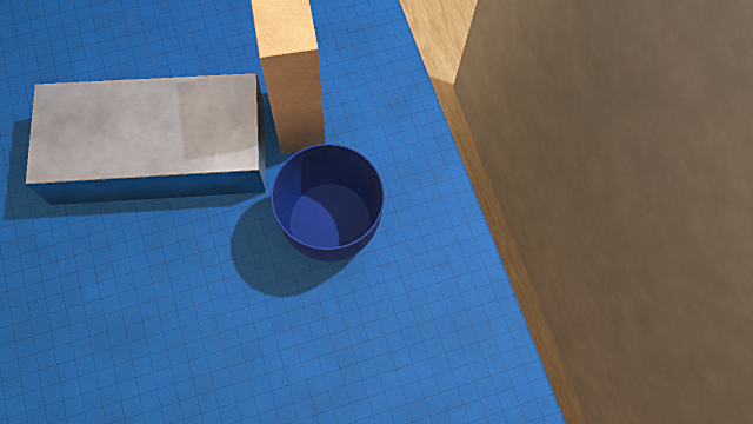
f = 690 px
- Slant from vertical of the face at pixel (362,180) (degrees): 9
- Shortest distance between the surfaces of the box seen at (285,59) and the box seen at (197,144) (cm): 1.1
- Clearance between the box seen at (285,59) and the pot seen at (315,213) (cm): 3.6
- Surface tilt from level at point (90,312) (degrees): 0
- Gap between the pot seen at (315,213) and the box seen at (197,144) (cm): 2.6
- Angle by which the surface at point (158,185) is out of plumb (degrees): 0
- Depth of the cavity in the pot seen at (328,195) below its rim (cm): 8.6
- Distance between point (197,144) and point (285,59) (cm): 17.5
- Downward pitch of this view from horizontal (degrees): 71
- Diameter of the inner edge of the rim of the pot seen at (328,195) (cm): 11.4
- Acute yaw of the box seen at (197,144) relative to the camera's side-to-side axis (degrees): 5
